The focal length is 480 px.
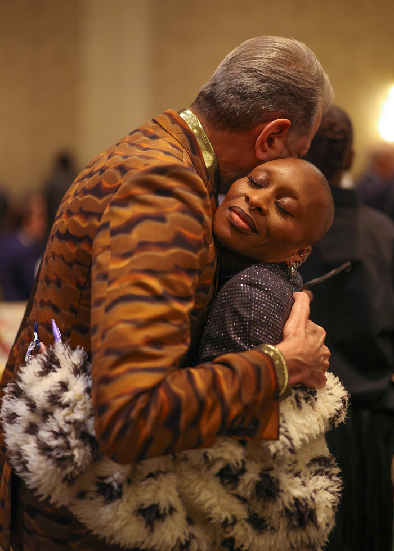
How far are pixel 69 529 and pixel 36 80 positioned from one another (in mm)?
7500

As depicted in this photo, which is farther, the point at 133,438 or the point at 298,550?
the point at 298,550

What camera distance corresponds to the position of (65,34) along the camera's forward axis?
7055 millimetres

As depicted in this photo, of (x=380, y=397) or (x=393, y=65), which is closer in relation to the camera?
(x=380, y=397)

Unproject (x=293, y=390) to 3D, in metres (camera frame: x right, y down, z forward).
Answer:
(0.22, 0.26, 1.09)

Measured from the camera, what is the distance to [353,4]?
5.79 meters

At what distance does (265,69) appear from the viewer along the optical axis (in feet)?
4.05

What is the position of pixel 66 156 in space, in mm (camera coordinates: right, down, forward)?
(-1947, -1787, 7246)

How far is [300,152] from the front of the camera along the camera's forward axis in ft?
4.62

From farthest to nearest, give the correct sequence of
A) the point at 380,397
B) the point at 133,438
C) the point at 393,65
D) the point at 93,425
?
the point at 393,65 > the point at 380,397 > the point at 93,425 > the point at 133,438

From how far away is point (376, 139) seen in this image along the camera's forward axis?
19.7 ft

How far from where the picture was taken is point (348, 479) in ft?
4.91

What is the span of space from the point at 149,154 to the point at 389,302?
4.65 ft

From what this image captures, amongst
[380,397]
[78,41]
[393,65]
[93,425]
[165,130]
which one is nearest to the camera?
[93,425]

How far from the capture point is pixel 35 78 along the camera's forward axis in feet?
24.1

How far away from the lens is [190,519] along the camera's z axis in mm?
1062

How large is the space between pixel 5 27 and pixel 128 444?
7.80 metres

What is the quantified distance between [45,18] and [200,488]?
25.3 ft

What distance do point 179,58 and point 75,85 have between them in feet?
6.18

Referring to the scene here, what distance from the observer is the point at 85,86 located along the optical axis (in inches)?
270

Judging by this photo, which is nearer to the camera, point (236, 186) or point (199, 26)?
point (236, 186)

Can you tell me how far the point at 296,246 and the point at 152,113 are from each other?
550 cm

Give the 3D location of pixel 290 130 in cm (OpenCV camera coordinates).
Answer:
(26, -39, 132)
